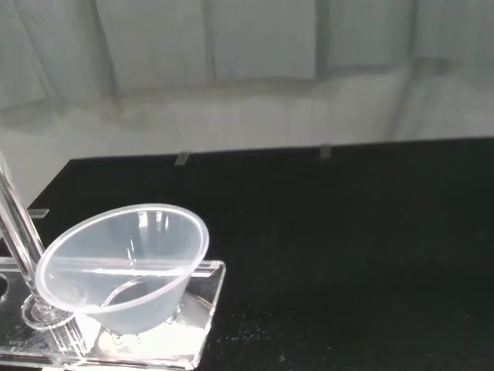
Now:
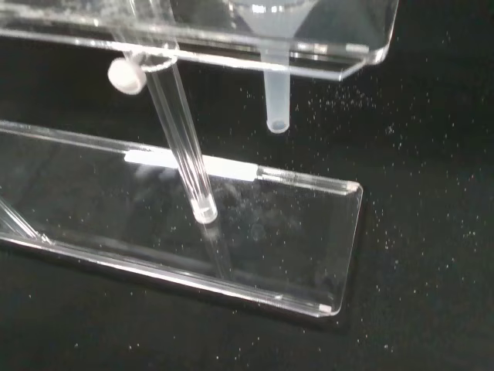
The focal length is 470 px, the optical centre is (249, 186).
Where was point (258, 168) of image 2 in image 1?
out of view
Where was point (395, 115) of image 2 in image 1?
[284, 345]
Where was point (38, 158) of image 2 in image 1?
out of view
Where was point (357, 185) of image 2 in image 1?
out of view
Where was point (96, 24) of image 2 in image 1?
[31, 355]
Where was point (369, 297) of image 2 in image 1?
out of view
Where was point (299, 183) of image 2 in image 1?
out of view
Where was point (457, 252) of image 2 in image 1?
out of view
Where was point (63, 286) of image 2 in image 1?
out of view
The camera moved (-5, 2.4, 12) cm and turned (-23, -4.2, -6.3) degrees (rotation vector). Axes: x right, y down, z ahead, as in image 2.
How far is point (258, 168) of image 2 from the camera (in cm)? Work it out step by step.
Match in image 1: out of view, so can't triangulate
Estimated depth ≈ 34.7 cm
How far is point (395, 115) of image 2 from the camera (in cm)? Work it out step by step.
Match in image 1: (284, 345)
Lens distortion: small
Corrected for the turn = (284, 345) rotated by (23, 4.2, 6.3) degrees = (310, 156)
Parallax in x = 310 - 395 = -85 px
Pixels from centre = 310 - 249 = 61 px
Depth = (focal length * move right - pixels from centre * move ahead) / parallax = (470 * (-5) - 61 * 12) / (-85) = (-2350 - 732) / (-85) = -3082 / (-85) = 36.3 cm
